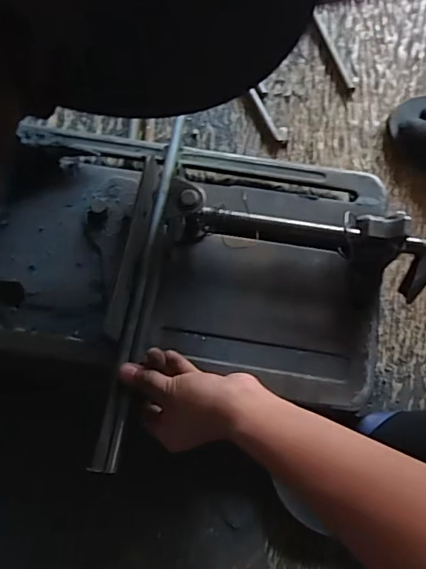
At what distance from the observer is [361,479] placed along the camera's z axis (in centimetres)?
31.1

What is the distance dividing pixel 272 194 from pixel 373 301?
15.2cm

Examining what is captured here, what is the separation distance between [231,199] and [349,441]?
0.280 metres

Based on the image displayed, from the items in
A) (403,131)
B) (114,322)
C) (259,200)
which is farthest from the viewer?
(403,131)

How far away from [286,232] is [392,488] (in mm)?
255

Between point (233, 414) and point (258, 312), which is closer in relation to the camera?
point (233, 414)

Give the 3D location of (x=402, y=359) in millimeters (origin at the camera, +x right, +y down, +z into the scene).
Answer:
(211, 83, 539)

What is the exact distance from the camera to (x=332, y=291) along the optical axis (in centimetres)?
48.5

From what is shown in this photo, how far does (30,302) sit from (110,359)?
97 millimetres

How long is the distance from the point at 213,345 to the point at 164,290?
0.072 m

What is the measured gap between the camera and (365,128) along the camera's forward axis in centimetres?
61.6

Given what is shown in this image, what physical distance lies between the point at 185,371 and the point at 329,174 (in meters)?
0.259

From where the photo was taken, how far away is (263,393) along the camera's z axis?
0.394 meters

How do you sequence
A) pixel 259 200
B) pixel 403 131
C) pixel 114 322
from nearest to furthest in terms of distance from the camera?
1. pixel 114 322
2. pixel 259 200
3. pixel 403 131

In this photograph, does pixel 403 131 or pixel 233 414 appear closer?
pixel 233 414

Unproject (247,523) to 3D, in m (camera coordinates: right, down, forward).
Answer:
(0.035, 0.241, 0.490)

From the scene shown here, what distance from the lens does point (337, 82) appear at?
0.633 m

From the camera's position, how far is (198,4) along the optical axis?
0.266 metres

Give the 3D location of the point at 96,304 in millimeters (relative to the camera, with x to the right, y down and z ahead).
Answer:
(-115, 20, 478)

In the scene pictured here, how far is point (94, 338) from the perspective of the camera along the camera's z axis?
472 mm

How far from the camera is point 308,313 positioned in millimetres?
483

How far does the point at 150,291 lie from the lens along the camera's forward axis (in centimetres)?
47.5

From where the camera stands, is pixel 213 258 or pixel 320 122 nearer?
pixel 213 258
